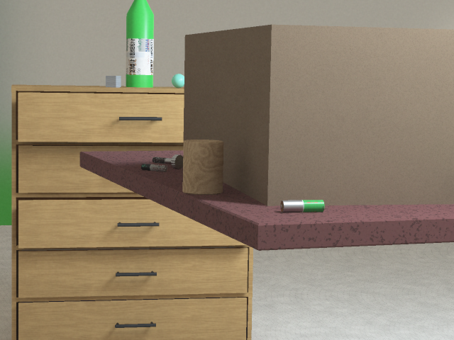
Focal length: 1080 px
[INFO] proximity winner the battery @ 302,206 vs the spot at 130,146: the battery @ 302,206
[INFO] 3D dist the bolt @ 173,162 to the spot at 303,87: 1.5 feet
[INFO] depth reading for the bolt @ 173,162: 5.7 feet
